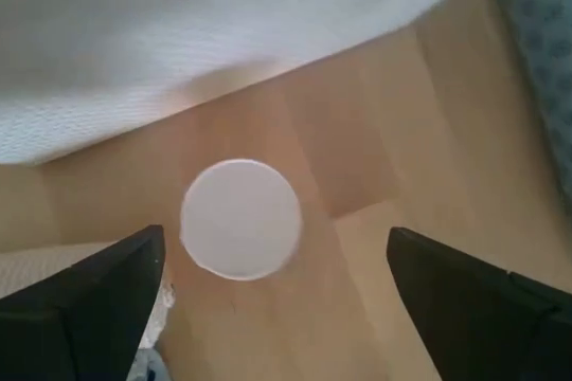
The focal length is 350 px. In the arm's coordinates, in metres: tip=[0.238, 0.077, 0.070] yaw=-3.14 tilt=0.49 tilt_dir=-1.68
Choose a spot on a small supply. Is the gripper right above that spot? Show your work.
Small supply: pixel (242, 219)
Going straight down, the gripper lands at: (270, 246)
Gap right in the picture ~ -0.011 m
Gap up in the picture ~ 0.010 m
Picture right, in the arm's axes = (cos(yaw), sin(yaw)) = (cos(-3.14), sin(-3.14)) = (-1.000, -0.002)
Picture up, in the arm's axes = (-sin(yaw), cos(yaw)) = (0.002, -1.000)
Move = gap right * picture right + gap up * picture up = -0.011 * (-1.000, -0.002) + 0.010 * (0.002, -1.000) = (0.011, -0.010) m
Goal = tip + move = (0.238, 0.077) + (0.011, -0.010) = (0.249, 0.067) m
Length of the move = sqrt(0.011**2 + (-0.010)**2) = 0.015 m
Lined up (within 0.02 m)? 0.015 < 0.02, so yes
